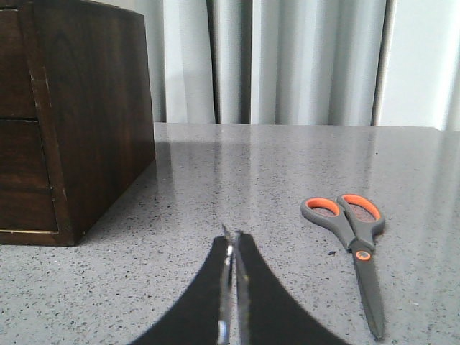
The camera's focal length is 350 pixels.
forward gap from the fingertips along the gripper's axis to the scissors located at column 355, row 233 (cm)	17.4
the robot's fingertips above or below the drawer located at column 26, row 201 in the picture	below
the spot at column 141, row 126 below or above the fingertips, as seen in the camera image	above
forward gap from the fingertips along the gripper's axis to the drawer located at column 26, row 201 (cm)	17.3
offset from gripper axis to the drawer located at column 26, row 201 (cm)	17.2 to the left; 6.3 down
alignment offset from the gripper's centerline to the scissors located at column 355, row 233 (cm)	11.1 to the right; 9.7 down
